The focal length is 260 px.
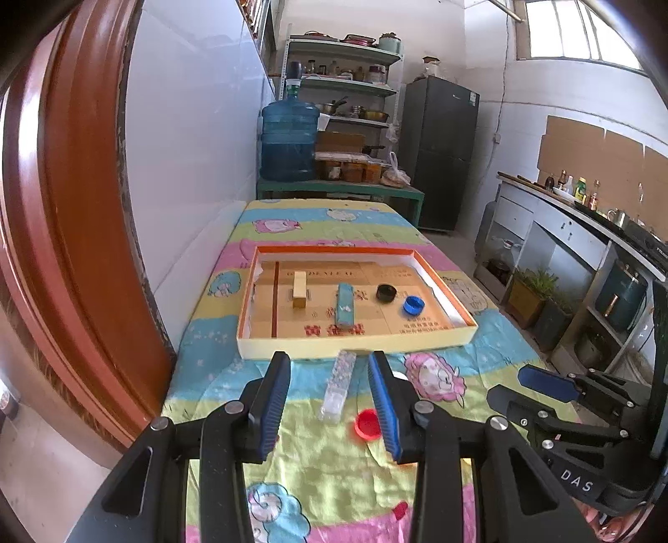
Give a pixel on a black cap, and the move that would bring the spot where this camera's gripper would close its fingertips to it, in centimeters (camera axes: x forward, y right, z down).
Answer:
[386,293], offset (24.6, 8.2, -3.1)

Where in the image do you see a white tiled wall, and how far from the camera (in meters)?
[188,146], 0.273 meters

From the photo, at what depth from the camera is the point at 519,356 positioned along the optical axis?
302 mm

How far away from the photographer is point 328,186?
1.099 meters

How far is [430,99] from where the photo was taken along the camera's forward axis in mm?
1549

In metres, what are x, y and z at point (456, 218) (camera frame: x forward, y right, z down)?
(2.243, 1.231, -0.713)

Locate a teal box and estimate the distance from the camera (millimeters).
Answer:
(345, 304), 346 millimeters

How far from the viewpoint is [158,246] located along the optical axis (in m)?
0.231

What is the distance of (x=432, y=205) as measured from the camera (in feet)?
7.004

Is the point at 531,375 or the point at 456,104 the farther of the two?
the point at 456,104

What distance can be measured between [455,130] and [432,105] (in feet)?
1.017

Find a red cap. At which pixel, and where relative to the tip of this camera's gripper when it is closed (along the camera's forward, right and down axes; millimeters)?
(368, 424), offset (84, 35, 90)

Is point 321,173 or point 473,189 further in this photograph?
point 473,189

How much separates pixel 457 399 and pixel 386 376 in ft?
0.681

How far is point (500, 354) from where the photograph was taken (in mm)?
305

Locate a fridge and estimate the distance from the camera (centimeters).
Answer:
[439, 155], 185.2 centimeters

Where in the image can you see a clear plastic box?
(338,386)

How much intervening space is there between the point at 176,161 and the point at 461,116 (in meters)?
2.340

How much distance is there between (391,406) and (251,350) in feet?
0.691

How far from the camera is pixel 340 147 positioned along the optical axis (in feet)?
3.730

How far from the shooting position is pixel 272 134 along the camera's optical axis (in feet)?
3.168

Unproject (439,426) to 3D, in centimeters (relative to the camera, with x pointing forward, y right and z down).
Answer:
(6.4, 3.2, 4.1)

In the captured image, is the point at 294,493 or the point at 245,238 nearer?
the point at 294,493
